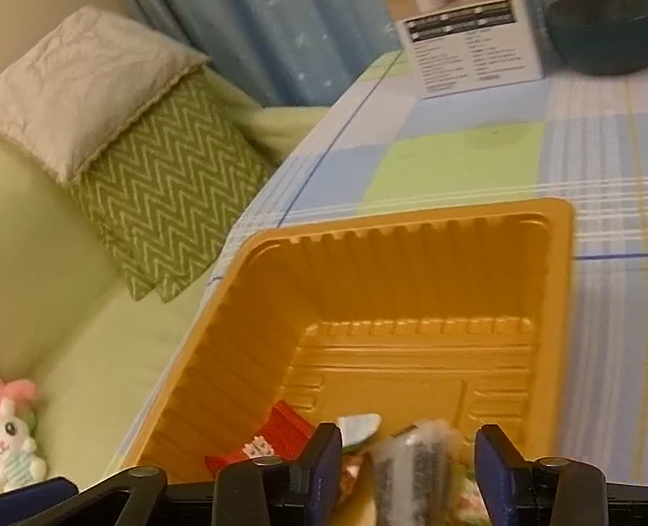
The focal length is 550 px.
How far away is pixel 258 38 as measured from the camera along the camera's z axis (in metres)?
1.354

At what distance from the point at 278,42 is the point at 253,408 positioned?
108.7 centimetres

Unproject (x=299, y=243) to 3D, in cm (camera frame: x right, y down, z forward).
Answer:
(-1.6, -1.2, 35.8)

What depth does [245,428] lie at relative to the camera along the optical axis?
1.077 ft

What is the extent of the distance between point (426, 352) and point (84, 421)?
90.6cm

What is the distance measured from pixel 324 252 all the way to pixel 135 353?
853mm

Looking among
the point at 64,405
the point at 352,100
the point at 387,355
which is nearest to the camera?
the point at 387,355

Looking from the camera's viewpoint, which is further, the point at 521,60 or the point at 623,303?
the point at 521,60

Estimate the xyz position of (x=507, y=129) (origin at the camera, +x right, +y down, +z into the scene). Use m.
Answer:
(0.159, -0.120, 0.468)

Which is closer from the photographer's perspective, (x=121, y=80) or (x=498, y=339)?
(x=498, y=339)

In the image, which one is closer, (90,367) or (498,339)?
(498,339)

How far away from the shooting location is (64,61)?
1108 mm

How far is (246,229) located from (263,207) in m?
0.034

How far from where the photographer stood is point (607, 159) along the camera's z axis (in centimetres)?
38.1

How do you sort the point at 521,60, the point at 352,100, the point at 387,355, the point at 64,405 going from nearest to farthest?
the point at 387,355 < the point at 521,60 < the point at 352,100 < the point at 64,405

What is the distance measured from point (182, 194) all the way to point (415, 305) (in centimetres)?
91.5

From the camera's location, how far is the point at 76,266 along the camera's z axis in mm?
1221

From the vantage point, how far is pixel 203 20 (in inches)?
52.60

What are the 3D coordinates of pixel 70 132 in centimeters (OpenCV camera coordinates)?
(-51.6, -26.6, 103.5)

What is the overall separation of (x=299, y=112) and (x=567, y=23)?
0.809 meters

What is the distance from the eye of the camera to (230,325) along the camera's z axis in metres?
0.342

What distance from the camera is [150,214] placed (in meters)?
1.143

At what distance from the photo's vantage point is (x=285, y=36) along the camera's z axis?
1224 millimetres
